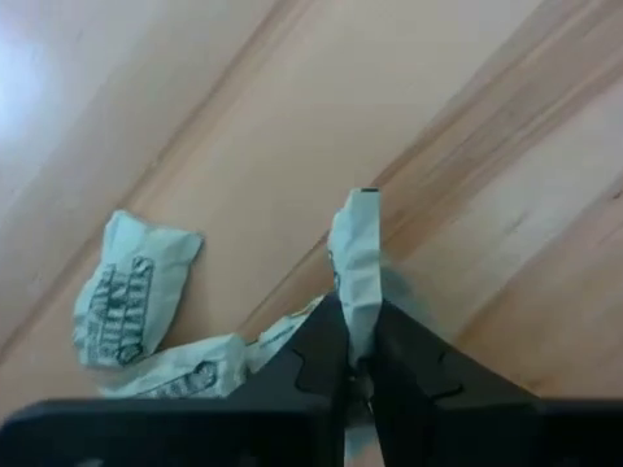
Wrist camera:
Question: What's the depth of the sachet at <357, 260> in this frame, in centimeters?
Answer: about 9.7 centimetres

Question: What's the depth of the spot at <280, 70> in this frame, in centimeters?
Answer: about 12.0 centimetres

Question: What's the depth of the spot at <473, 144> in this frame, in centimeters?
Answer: about 10.8 centimetres

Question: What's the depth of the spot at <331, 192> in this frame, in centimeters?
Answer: about 11.8 centimetres

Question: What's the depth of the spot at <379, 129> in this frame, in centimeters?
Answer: about 11.4 centimetres

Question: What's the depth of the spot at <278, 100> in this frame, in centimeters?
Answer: about 12.1 centimetres

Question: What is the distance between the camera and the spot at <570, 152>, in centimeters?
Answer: about 10.3 centimetres

